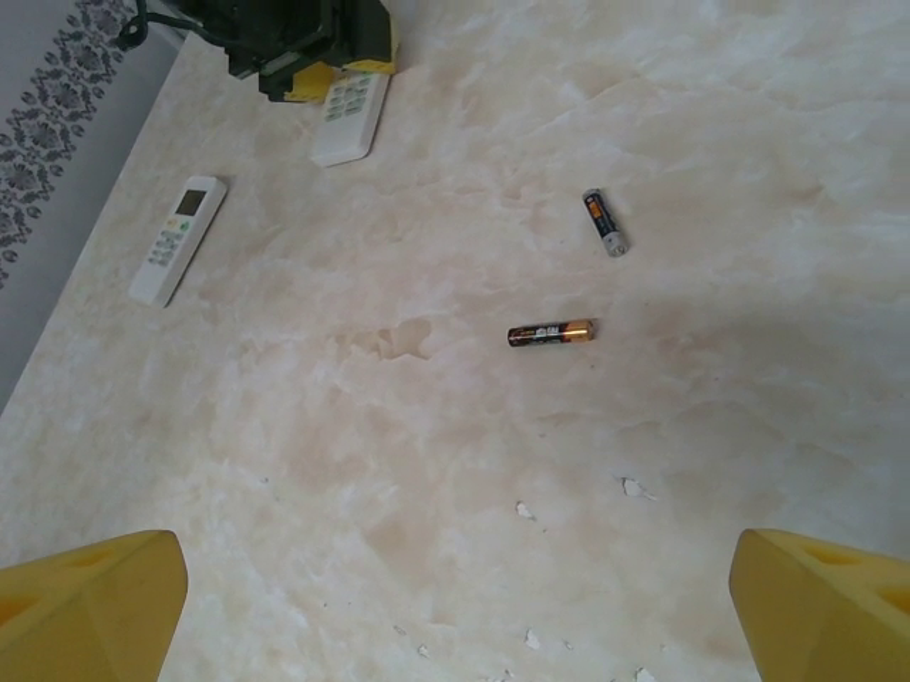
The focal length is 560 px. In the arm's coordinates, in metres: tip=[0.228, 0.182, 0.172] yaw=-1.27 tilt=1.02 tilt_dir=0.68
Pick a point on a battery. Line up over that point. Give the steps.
Battery: at (579, 330)
Going straight down, the gripper lands at: (670, 595)
Offset right in the image ≈ -0.021 m
Offset up in the image ≈ 0.118 m
Image right, in the arm's axes = (cos(yaw), sin(yaw)) = (cos(-1.27), sin(-1.27)) = (0.296, -0.955)
Image up, in the arm's axes = (-sin(yaw), cos(yaw)) = (0.955, 0.296)
Move = offset right * image right + offset up * image up = -0.021 * (0.296, -0.955) + 0.118 * (0.955, 0.296) = (0.106, 0.055) m
Target = tip + move = (0.228, 0.182) + (0.106, 0.055) = (0.334, 0.237) m
Length of the move = sqrt(0.106^2 + 0.055^2) = 0.119 m
Lined up before moving (within 0.02 m)? 0.119 >= 0.02, so no
